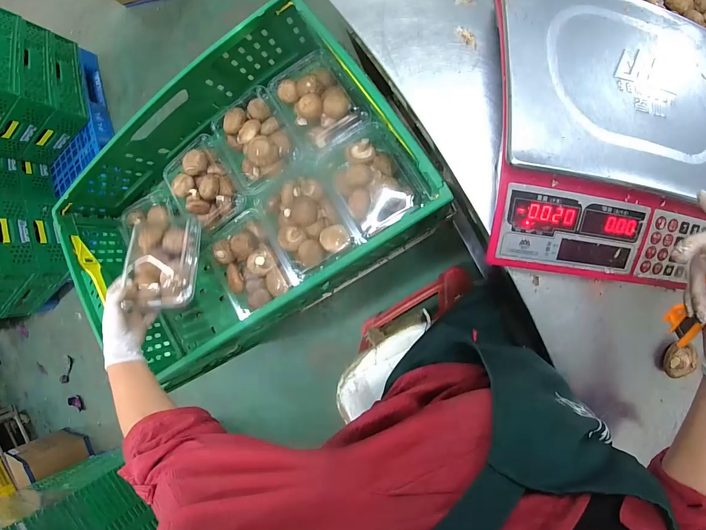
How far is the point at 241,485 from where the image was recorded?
22.2 centimetres

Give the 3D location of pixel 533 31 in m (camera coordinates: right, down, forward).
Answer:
(0.173, -0.212, 0.268)

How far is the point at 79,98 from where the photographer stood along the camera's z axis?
1.369 m

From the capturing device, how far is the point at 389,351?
61.5 centimetres

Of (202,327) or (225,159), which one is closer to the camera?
(225,159)

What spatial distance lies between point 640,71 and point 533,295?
270 mm

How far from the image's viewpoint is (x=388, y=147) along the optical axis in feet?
1.979

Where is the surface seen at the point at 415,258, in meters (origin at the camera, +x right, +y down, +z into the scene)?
(0.209, -0.020, 1.245)

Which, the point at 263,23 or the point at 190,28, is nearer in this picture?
the point at 263,23

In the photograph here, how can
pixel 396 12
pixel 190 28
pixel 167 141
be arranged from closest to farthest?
1. pixel 396 12
2. pixel 167 141
3. pixel 190 28

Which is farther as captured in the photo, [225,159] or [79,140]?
[79,140]

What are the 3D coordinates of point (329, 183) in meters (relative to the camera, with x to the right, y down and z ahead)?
(-0.038, -0.134, 0.605)

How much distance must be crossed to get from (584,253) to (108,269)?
80.9 cm

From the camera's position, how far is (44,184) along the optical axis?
140.5 cm

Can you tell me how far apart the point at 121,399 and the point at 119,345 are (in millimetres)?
85

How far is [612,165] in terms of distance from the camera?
0.848 ft

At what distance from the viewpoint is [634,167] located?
10.08 inches

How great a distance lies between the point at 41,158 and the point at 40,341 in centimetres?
120.0

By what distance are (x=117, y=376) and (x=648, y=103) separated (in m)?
0.682

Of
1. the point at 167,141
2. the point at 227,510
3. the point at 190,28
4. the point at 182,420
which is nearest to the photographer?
the point at 227,510

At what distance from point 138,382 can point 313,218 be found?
0.365m

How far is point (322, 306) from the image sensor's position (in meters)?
1.326

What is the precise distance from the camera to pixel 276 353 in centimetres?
132.6
